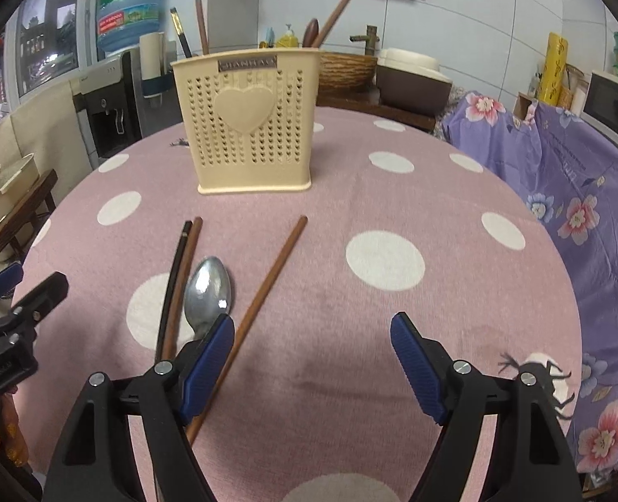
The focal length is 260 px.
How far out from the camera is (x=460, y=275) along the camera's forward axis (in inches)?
7.89

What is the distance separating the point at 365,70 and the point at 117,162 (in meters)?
0.751

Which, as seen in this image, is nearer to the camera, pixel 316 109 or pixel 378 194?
pixel 378 194

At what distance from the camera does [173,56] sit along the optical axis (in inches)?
26.02

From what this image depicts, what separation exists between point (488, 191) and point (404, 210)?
0.193m

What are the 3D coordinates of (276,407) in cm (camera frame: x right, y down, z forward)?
(-1.9, 9.1, 12.6)

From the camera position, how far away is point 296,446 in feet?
0.361

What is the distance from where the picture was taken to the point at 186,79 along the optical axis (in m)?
0.173

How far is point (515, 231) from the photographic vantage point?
25.3cm

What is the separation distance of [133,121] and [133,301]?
819 mm

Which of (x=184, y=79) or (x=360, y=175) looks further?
(x=360, y=175)

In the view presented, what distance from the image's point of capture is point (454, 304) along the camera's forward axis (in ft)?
0.585

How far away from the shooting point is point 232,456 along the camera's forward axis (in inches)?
4.02

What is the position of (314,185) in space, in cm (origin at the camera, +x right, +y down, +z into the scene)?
(0.6, -7.6, 28.9)

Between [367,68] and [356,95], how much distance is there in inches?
4.44

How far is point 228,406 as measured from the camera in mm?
124

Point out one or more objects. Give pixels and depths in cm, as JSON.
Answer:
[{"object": "table", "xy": [394, 197], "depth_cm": 27.9}, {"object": "holder", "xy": [250, 122], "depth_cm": 21.5}]

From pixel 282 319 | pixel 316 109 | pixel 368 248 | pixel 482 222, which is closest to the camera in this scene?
pixel 282 319
